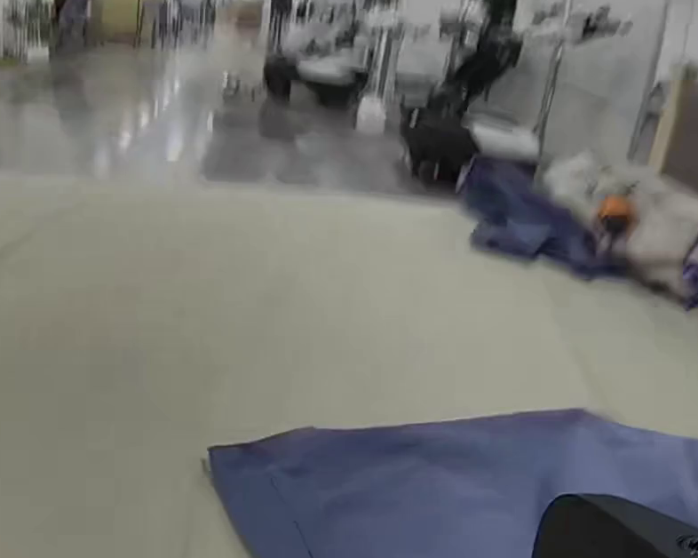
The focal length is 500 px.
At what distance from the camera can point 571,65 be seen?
113.17 inches

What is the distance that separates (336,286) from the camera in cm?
59.2

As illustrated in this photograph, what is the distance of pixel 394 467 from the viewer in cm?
36.7

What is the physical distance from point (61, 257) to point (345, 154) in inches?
93.41

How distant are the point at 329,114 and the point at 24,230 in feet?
10.92

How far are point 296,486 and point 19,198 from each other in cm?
61.2

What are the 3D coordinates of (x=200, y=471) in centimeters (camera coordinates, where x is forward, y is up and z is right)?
(32.8, -13.7, -10.0)

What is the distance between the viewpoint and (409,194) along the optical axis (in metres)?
2.37

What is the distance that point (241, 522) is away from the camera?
0.30m

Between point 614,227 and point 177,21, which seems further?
point 177,21

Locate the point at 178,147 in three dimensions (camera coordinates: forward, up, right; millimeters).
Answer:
(2512, 701, -898)

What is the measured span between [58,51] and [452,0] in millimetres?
4822

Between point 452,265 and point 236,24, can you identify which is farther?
point 236,24

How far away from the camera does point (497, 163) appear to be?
0.88m

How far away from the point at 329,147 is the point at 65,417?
2.67 metres

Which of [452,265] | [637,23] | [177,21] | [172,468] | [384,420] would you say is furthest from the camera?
[177,21]

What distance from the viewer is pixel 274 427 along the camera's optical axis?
0.38 m

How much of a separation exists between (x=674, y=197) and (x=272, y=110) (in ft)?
10.36

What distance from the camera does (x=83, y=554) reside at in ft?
0.81

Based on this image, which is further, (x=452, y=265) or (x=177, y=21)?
(x=177, y=21)

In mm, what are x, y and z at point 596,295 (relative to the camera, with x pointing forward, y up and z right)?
(693, -27, 364)

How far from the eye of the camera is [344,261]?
647mm

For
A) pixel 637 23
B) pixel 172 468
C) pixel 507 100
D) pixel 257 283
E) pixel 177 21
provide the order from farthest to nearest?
pixel 177 21 > pixel 507 100 > pixel 637 23 > pixel 257 283 > pixel 172 468
